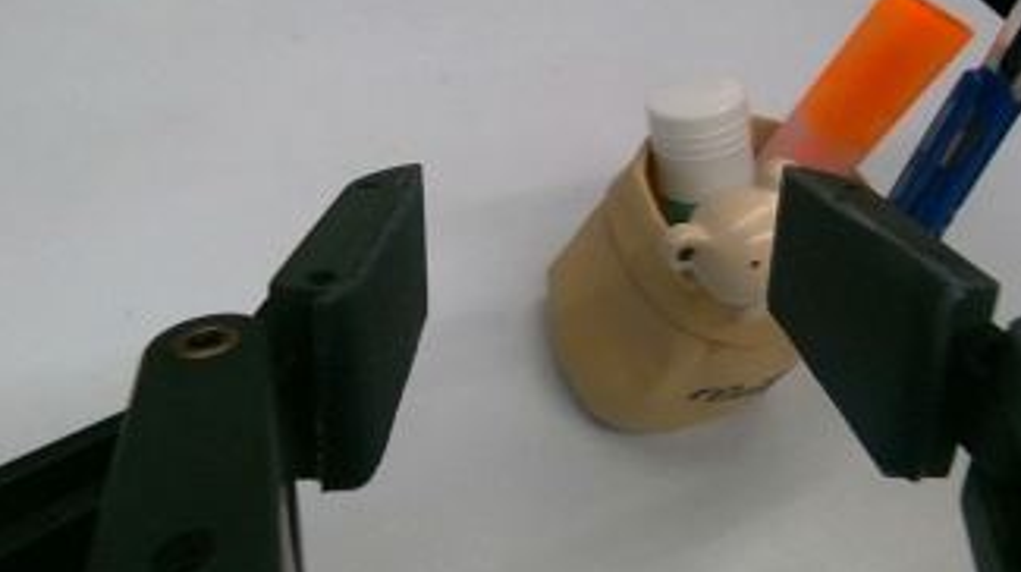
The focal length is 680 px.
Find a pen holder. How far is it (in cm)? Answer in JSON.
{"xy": [670, 363], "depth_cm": 18.1}
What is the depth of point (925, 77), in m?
0.174
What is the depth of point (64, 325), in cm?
19.1
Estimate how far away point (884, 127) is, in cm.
18.3
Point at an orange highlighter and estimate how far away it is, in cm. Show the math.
Position in the image: (909, 36)
Opposite edges: (828, 68), (897, 122)
Size in pixels = sqrt((897 - 828)**2 + (122 - 68)**2) = 88 px
True size ~ 2.3 cm
Depth = focal length * true size / size in pixels = 680 * 2.3 / 88 = 17.8 cm
